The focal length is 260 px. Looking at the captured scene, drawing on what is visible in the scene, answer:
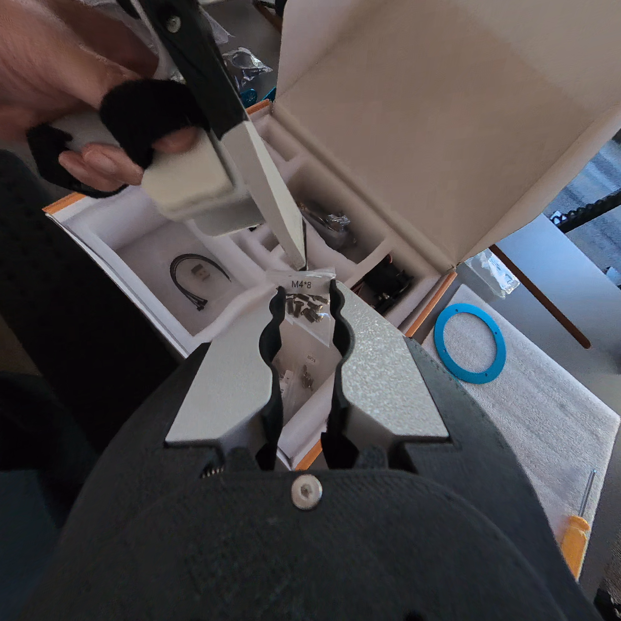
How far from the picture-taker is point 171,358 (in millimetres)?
290

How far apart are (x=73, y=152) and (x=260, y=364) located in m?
0.155

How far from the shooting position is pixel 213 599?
38 millimetres

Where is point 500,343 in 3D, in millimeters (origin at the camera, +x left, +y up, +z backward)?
(-288, -50, -395)

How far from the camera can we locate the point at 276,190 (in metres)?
0.119

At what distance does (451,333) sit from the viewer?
0.387 meters

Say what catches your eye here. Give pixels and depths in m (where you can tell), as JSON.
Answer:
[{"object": "blue ring", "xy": [470, 343]}, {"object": "open white foam-lined box", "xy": [134, 232], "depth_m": 0.309}, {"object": "yellow-handled screwdriver", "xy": [574, 537], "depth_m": 0.319}]

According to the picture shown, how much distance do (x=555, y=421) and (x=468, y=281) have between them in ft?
0.765

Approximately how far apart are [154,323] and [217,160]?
0.591 feet

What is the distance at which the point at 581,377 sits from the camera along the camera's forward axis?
16.10 inches

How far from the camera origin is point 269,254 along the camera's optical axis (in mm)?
294

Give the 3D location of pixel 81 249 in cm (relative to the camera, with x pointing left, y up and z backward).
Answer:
(26.2, 7.0, -29.9)

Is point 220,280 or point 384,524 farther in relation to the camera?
point 220,280

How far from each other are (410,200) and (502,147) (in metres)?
0.138

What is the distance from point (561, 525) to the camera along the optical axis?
330mm

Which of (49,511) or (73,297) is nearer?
(49,511)

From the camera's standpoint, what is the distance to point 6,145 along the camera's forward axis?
0.340m
